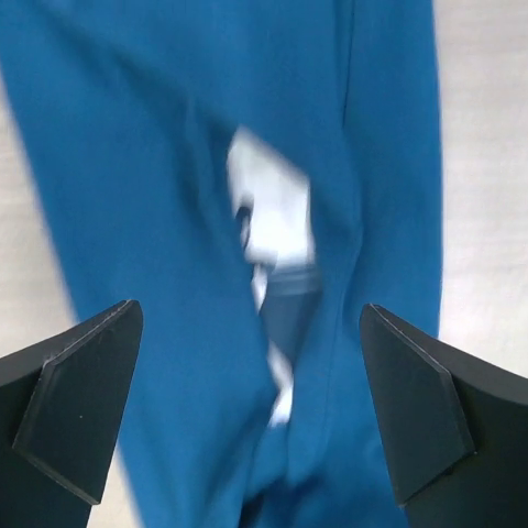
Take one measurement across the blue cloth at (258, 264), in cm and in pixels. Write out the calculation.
Actual size ≈ 22.0 cm
Endpoints: (61, 264), (440, 264)
Apparent size = 440 - 61 = 379 px
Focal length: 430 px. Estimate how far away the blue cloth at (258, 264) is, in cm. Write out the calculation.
Depth = focal length * actual size / apparent size = 430 * 22.0 / 379 = 25.0 cm
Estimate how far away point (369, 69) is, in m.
0.22
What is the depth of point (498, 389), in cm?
7.6
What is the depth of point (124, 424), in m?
0.28
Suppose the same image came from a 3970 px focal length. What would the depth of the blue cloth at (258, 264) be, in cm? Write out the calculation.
Depth = focal length * actual size / apparent size = 3970 * 22.0 / 379 = 230.4 cm
